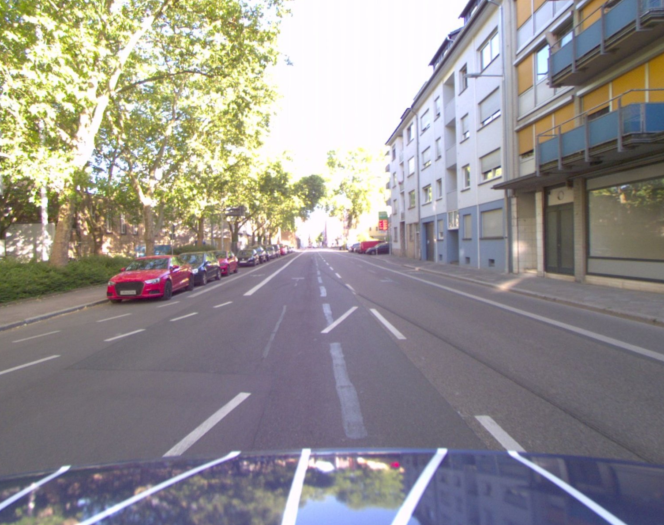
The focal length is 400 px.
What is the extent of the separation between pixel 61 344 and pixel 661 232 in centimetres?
1688

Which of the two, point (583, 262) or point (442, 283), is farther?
point (442, 283)

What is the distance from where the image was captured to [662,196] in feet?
43.8

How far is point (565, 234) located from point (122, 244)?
48857mm

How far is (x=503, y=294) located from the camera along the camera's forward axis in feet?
43.8

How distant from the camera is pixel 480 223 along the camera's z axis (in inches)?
837

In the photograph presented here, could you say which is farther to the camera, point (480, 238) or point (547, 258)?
point (480, 238)

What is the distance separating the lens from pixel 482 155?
2055cm

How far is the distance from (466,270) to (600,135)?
11.7m

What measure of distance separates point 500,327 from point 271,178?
86.1 feet

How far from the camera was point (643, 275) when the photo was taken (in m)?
11.3

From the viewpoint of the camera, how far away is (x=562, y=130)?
11.8 metres

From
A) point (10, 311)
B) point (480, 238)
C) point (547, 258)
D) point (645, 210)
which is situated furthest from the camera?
point (480, 238)

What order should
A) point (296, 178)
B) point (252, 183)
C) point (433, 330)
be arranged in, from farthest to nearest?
1. point (296, 178)
2. point (252, 183)
3. point (433, 330)

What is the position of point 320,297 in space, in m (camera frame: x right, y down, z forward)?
(-0.41, 1.09, 12.63)

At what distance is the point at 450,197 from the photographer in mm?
25811

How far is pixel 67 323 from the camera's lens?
31.3 feet

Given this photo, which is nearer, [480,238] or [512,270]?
[512,270]

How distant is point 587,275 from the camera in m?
13.4

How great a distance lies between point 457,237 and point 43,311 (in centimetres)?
2279

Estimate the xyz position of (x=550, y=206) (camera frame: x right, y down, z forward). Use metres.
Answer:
(7.94, -2.09, 15.23)

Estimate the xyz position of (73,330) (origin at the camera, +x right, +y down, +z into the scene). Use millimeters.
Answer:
(-5783, 1507, 8645)

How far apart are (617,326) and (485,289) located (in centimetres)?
670
